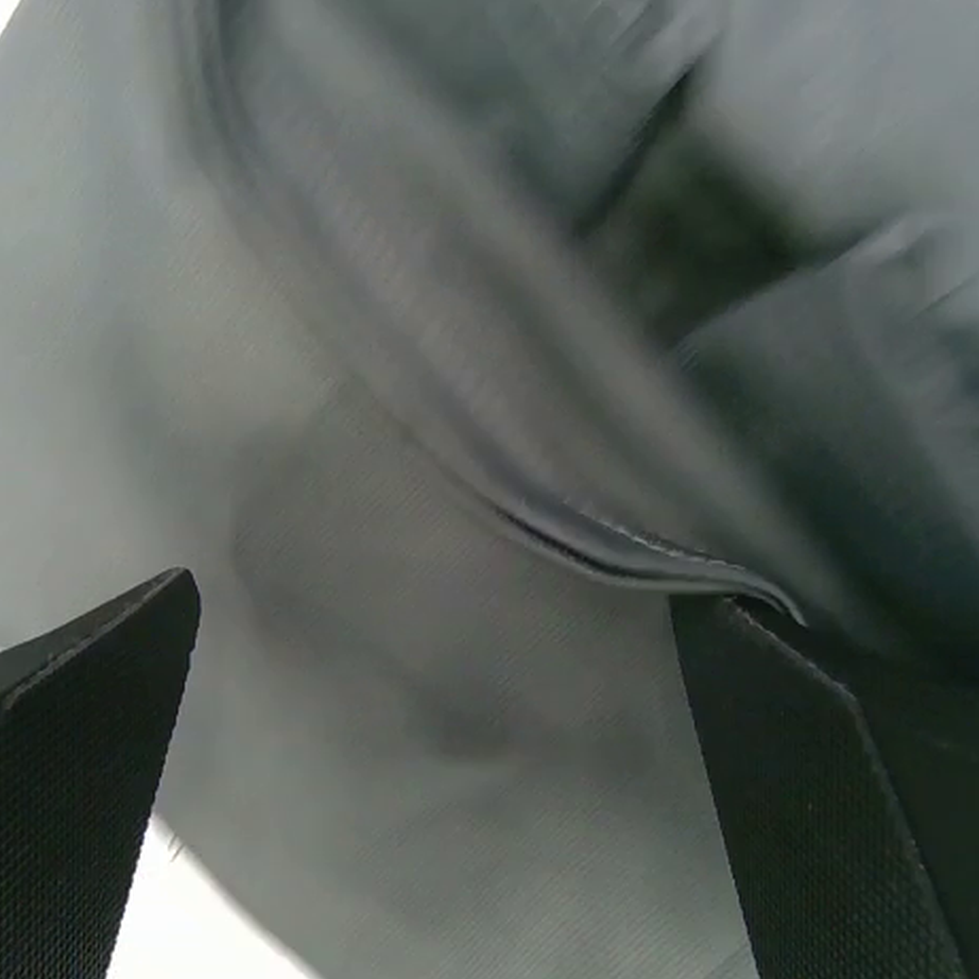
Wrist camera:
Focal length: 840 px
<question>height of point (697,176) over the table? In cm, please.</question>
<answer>About 0.0 centimetres.</answer>
